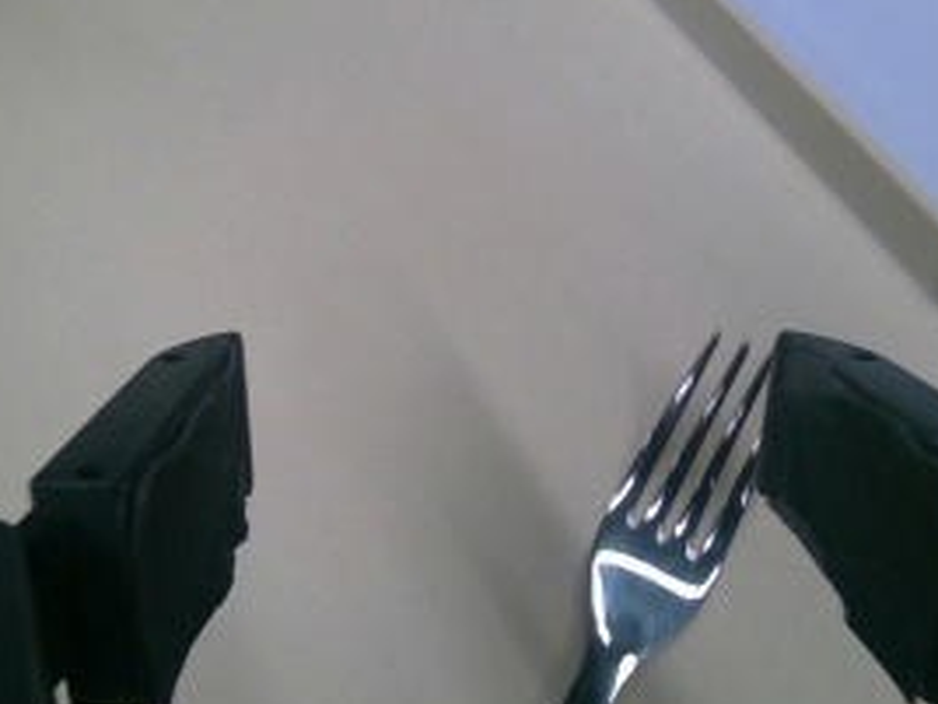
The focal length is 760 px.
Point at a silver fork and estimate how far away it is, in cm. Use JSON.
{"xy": [656, 562], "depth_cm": 16.0}
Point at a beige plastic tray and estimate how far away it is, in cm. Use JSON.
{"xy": [425, 145], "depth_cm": 20.4}
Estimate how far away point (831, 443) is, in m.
0.084
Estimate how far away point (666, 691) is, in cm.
15.0
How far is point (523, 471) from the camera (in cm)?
16.9
